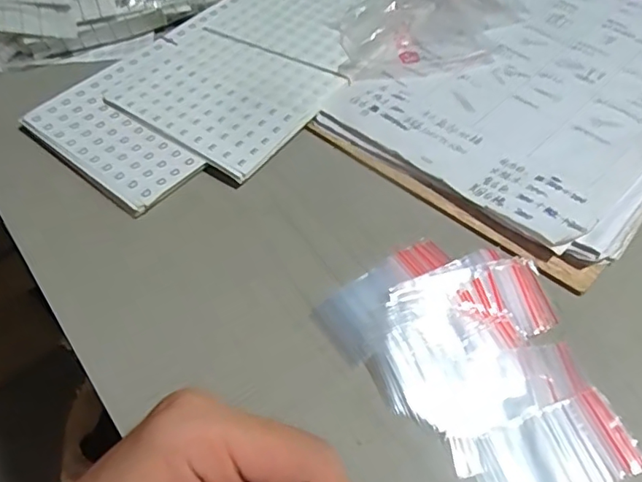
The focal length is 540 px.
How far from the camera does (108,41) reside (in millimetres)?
445

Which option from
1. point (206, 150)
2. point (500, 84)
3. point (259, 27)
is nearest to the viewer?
point (206, 150)

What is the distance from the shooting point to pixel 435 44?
41.2 centimetres

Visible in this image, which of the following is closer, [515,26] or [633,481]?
[633,481]

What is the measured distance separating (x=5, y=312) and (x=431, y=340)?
101.5cm

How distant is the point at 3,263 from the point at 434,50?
856mm

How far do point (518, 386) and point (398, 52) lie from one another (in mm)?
258

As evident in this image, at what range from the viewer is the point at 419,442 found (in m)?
0.239

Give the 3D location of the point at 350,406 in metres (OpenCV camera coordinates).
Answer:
(0.015, 0.079, 0.249)

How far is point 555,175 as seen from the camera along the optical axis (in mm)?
324

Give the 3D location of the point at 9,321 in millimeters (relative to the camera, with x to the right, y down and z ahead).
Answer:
(-599, 159, 1053)

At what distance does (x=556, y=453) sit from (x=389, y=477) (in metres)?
0.076

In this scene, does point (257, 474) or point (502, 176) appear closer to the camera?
point (257, 474)

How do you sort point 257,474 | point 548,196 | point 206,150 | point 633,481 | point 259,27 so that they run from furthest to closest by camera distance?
1. point 259,27
2. point 206,150
3. point 548,196
4. point 633,481
5. point 257,474

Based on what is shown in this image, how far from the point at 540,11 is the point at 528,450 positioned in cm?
35.3

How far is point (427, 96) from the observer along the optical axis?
378 millimetres

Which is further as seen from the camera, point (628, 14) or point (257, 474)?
point (628, 14)

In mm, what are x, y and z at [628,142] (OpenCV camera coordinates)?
(197, -62, 343)

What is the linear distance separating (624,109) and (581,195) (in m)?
0.095

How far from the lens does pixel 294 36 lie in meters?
0.413

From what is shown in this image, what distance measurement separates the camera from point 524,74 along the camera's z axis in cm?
38.9

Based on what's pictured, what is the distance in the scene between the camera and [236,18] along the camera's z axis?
1.422 feet

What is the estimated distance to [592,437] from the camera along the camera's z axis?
0.768ft
